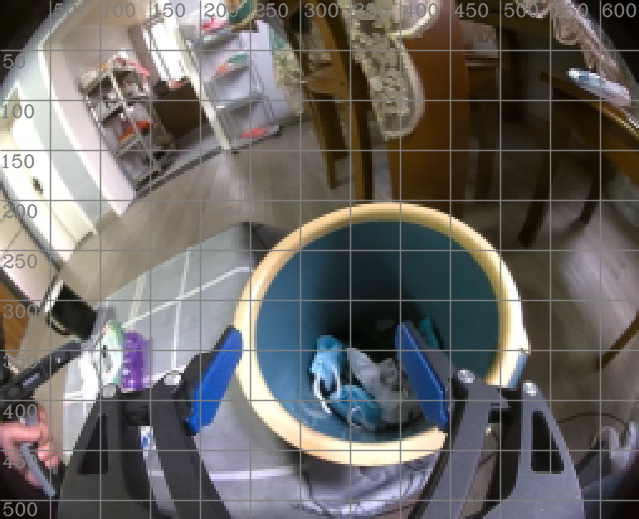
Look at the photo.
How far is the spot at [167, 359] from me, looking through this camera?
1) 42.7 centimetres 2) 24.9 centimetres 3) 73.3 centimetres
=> 2
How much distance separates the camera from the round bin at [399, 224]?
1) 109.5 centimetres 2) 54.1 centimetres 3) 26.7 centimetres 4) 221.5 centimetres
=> 3
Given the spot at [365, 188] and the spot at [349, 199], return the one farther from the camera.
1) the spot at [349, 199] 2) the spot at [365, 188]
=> 1
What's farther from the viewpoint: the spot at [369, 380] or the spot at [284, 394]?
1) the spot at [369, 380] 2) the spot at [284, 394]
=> 1
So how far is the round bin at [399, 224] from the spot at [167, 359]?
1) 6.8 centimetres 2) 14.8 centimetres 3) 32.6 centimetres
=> 3
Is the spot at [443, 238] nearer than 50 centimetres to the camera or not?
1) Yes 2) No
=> 1
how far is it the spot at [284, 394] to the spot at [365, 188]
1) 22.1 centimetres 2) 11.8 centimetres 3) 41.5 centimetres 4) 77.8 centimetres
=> 3
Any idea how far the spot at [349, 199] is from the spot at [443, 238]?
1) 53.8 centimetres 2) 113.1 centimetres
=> 1
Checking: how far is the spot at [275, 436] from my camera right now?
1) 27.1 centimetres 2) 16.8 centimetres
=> 2
